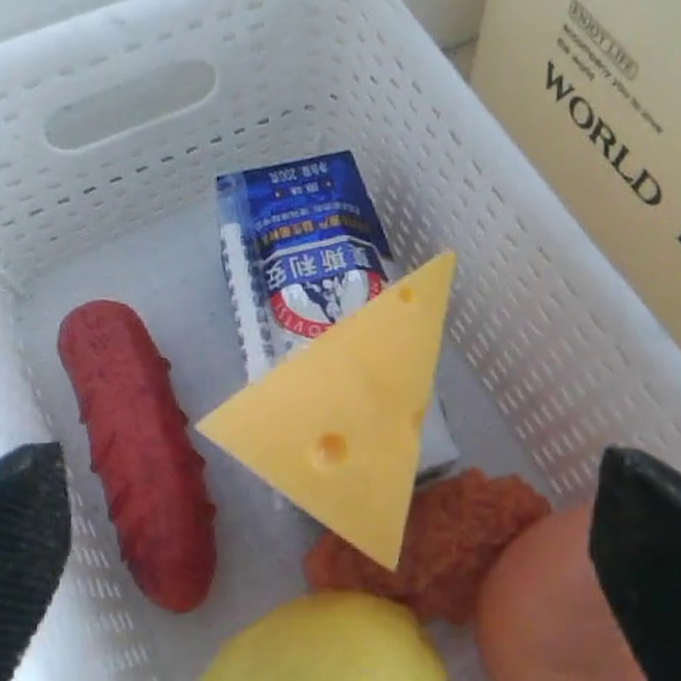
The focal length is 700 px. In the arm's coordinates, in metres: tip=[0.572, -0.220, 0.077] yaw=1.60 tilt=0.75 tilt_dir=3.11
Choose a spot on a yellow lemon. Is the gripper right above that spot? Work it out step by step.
Yellow lemon: pixel (335, 634)
Where the gripper would land: (331, 512)
Offset right in the image: about 0.002 m
Offset up in the image: about -0.023 m
Image right, in the arm's axes = (cos(yaw), sin(yaw)) = (cos(1.60), sin(1.60)) = (-0.029, 1.000)
Image up, in the arm's axes = (-sin(yaw), cos(yaw)) = (-1.000, -0.029)
Move = offset right * image right + offset up * image up = 0.002 * (-0.029, 1.000) + (-0.023) * (-1.000, -0.029) = (0.023, 0.003) m
New position = tip + move = (0.572, -0.220) + (0.023, 0.003) = (0.595, -0.217) m
Distance to move = sqrt(0.023^2 + 0.003^2) = 0.023 m
Lined up (within 0.02 m)? 0.023 >= 0.02, so no
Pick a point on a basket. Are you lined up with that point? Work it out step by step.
Basket: pixel (51, 159)
Where the gripper would land: (331, 512)
Offset right in the image: about -0.081 m
Offset up in the image: about 0.104 m
Image right, in the arm's axes = (cos(yaw), sin(yaw)) = (cos(1.60), sin(1.60)) = (-0.029, 1.000)
Image up, in the arm's axes = (-sin(yaw), cos(yaw)) = (-1.000, -0.029)
Move = offset right * image right + offset up * image up = -0.081 * (-0.029, 1.000) + 0.104 * (-1.000, -0.029) = (-0.102, -0.084) m
New position = tip + move = (0.572, -0.220) + (-0.102, -0.084) = (0.470, -0.304) m
Distance to move = sqrt((-0.102)^2 + (-0.084)^2) = 0.132 m
Lined up (within 0.02 m)? 0.132 >= 0.02, so no
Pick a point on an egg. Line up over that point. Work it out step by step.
Egg: pixel (549, 627)
Where the gripper would land: (331, 512)
Offset right in the image: about 0.051 m
Offset up in the image: about -0.023 m
Image right, in the arm's axes = (cos(yaw), sin(yaw)) = (cos(1.60), sin(1.60)) = (-0.029, 1.000)
Image up, in the arm's axes = (-sin(yaw), cos(yaw)) = (-1.000, -0.029)
Move = offset right * image right + offset up * image up = 0.051 * (-0.029, 1.000) + (-0.023) * (-1.000, -0.029) = (0.022, 0.052) m
New position = tip + move = (0.572, -0.220) + (0.022, 0.052) = (0.594, -0.168) m
Distance to move = sqrt(0.022^2 + 0.052^2) = 0.056 m
Lined up to begin with (within 0.02 m)? 0.056 >= 0.02, so no
